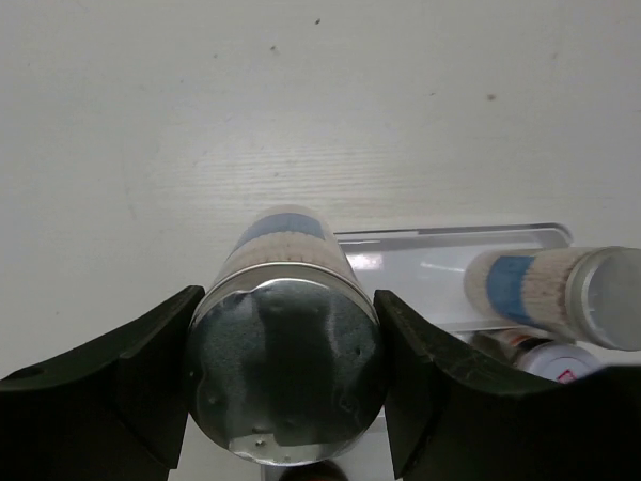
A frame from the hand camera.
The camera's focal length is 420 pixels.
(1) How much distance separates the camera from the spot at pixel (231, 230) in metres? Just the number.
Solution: 0.373
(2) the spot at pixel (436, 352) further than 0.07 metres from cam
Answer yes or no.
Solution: Yes.
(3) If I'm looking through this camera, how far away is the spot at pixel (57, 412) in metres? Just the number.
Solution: 0.060
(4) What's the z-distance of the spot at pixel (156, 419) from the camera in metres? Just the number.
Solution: 0.100
